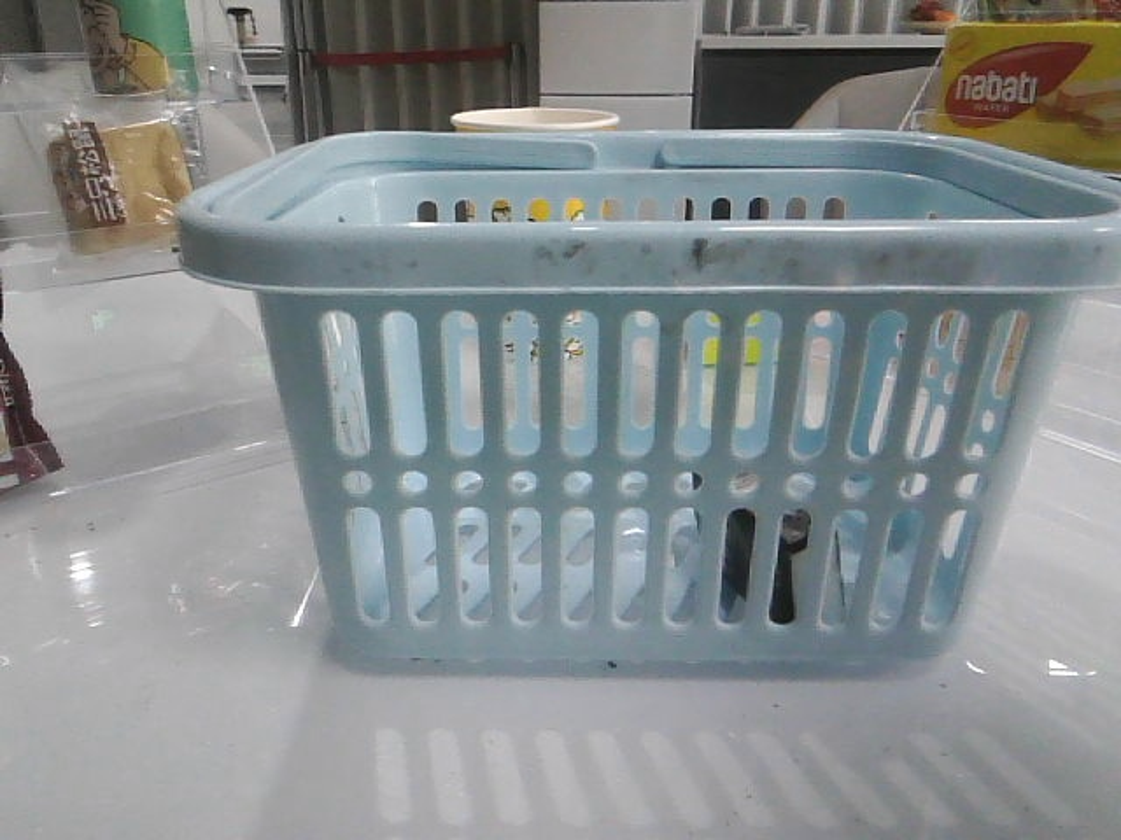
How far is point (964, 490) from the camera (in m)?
0.298
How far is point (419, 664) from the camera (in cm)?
34.6
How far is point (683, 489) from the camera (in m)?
0.297
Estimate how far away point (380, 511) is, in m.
0.303
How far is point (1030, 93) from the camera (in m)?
0.600
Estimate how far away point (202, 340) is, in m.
0.706
